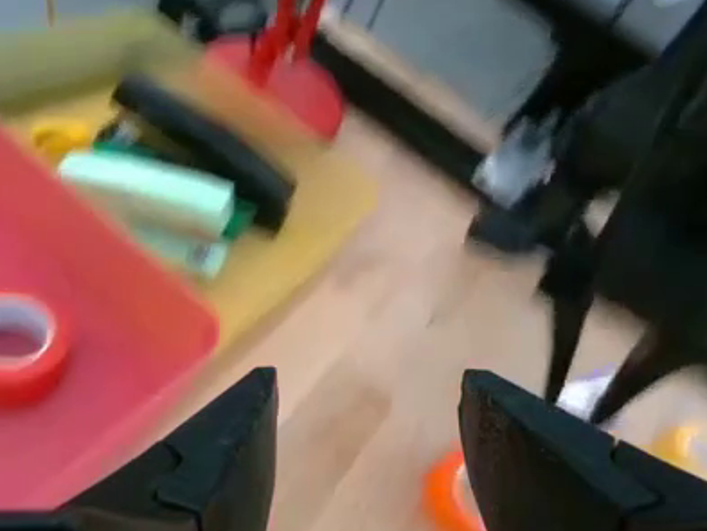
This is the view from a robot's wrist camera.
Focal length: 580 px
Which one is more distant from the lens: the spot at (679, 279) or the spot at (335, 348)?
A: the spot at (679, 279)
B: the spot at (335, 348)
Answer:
B
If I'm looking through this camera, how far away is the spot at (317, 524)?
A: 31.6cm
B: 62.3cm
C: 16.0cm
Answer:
A
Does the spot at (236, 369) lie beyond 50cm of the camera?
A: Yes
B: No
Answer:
B
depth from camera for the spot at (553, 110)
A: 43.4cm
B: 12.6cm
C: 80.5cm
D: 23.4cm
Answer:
C
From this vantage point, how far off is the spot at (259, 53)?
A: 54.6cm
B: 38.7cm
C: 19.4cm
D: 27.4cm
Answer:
A
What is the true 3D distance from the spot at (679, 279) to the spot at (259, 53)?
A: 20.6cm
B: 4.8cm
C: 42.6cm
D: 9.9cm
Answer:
C
